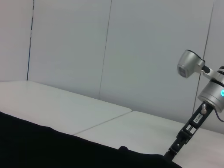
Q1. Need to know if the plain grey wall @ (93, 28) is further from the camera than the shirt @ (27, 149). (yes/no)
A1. Yes.

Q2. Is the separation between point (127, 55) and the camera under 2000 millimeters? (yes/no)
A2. Yes.

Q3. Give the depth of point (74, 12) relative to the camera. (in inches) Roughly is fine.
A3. 42 inches.

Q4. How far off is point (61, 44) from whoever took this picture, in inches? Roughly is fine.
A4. 44 inches.

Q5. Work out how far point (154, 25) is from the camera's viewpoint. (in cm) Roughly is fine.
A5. 95 centimeters.

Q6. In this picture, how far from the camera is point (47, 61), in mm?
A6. 1154 millimeters.

